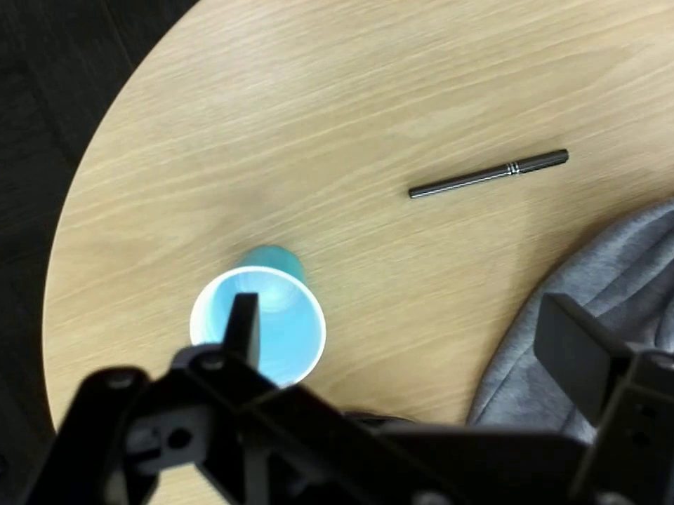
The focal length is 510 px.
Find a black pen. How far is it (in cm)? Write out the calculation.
Location: (485, 174)
Edges: (408, 195), (568, 154)
Apparent size = sqrt((568 - 408)^2 + (195 - 154)^2) = 165 px
Real size: about 13.7 cm
Distance from the camera = focal length * real size / apparent size = 510 * 13.7 / 165 = 42.3 cm
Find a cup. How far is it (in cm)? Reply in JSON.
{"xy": [292, 326], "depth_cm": 42.7}
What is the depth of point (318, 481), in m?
0.080
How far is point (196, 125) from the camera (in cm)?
43.5
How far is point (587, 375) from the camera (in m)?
0.134
